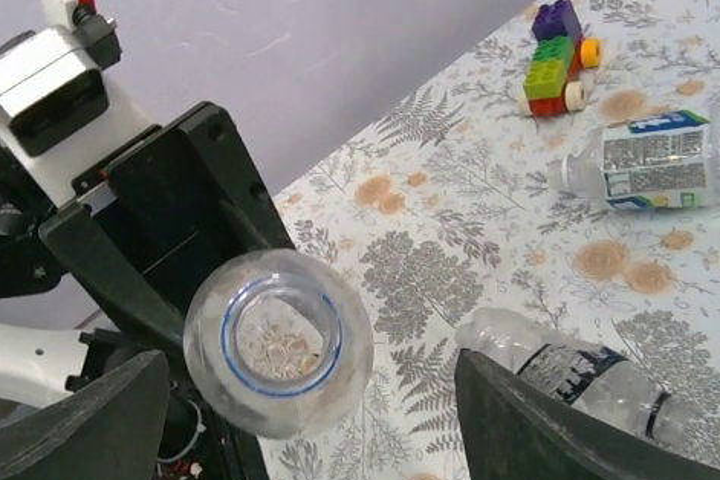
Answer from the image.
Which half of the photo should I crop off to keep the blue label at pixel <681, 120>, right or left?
Left
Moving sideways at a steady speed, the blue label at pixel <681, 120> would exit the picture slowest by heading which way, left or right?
Left
